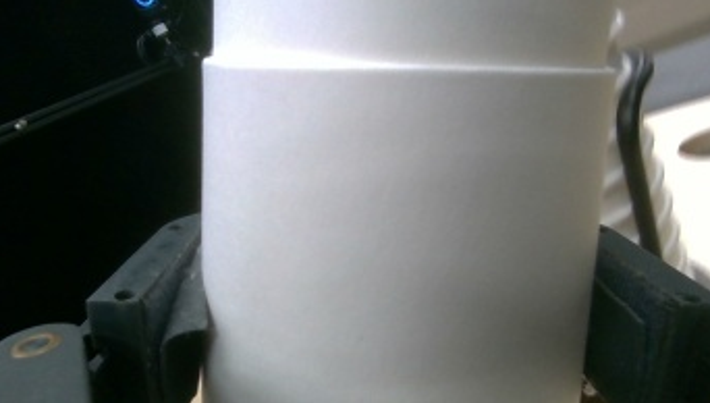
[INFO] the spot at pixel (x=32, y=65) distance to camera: 117.3cm
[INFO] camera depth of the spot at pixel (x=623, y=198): 16.6cm
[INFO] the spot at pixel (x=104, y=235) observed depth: 128.2cm
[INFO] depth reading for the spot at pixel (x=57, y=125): 120.5cm
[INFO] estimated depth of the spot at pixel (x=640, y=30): 134.2cm
